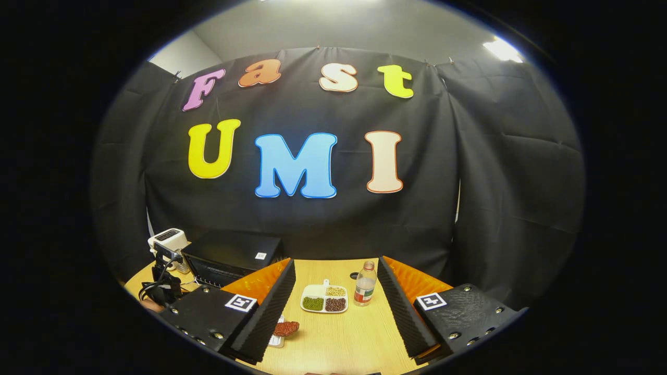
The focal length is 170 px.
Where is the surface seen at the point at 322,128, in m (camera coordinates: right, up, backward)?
(-0.048, 0.287, -0.625)

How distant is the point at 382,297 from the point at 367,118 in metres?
0.778

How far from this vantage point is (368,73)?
0.584 metres

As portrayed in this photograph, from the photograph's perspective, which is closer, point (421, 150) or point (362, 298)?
point (362, 298)

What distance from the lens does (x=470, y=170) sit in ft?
1.701

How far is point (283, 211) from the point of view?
68.1 cm

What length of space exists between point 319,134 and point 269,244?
51.2 cm

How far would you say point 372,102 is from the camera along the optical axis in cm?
60.6

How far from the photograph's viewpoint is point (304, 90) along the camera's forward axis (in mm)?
589

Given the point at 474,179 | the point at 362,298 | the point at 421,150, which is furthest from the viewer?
the point at 421,150

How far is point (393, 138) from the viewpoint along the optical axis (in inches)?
24.98

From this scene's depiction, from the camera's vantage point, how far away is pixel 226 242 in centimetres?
49.5

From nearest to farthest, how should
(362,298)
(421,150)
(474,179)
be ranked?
(362,298) → (474,179) → (421,150)

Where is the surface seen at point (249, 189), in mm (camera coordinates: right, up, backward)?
(-363, 10, -653)

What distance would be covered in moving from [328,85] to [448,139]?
60.2cm

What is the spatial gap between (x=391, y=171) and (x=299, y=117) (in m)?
0.456

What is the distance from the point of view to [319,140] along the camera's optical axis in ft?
2.082

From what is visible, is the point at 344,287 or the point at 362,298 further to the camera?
the point at 344,287

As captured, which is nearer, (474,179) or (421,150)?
(474,179)

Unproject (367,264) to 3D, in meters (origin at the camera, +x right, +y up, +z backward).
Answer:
(0.088, -0.222, -0.403)

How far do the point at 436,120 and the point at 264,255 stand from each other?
92.3cm

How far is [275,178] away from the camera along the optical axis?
0.666 meters

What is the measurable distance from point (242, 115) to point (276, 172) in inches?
13.75
